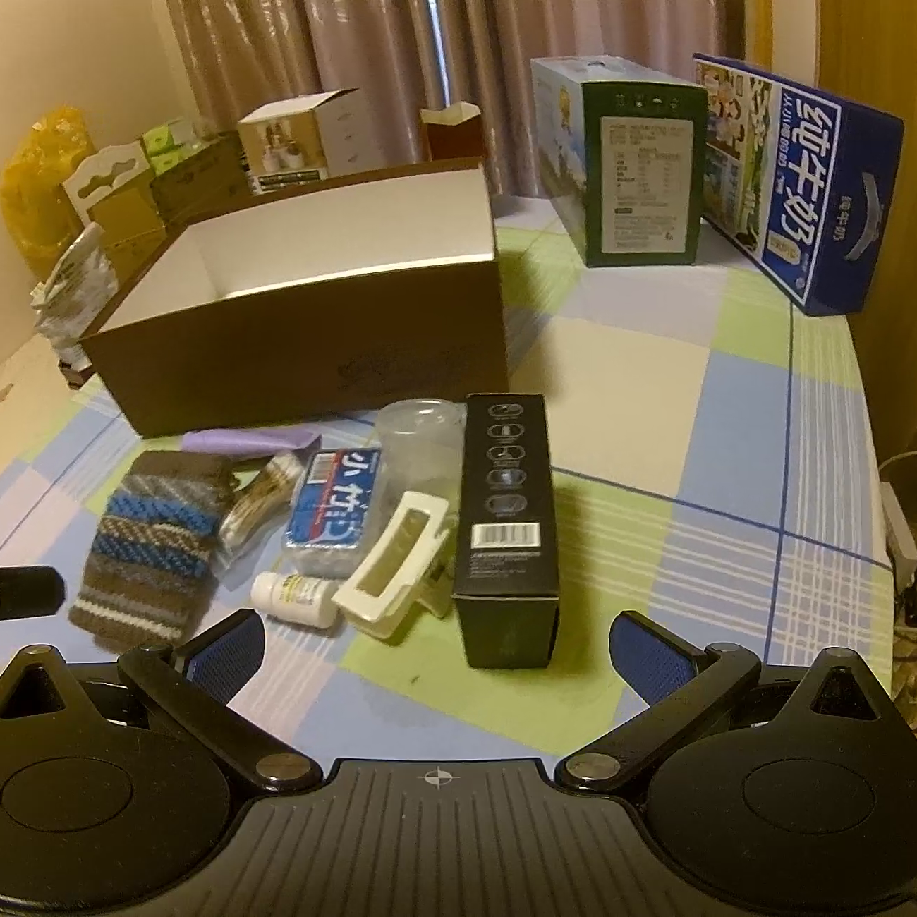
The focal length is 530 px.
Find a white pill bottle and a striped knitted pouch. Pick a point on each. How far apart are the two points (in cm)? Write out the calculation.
White pill bottle: at (295, 598), depth ≈ 28.0 cm
Striped knitted pouch: at (156, 547), depth ≈ 30.2 cm
Offset across the image ≈ 10.3 cm
Depth offset = 30.2 − 28.0 = 2.2 cm
Total distance = √(offset across the image² + depth offset²) = √(10.3² + 2.2²) = 10.5 cm
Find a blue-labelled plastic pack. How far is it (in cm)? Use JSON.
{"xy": [332, 512], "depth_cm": 31.2}
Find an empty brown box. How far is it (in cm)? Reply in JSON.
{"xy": [298, 367], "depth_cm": 37.3}
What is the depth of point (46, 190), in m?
1.039
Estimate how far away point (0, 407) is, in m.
1.126
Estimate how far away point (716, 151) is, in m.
0.467
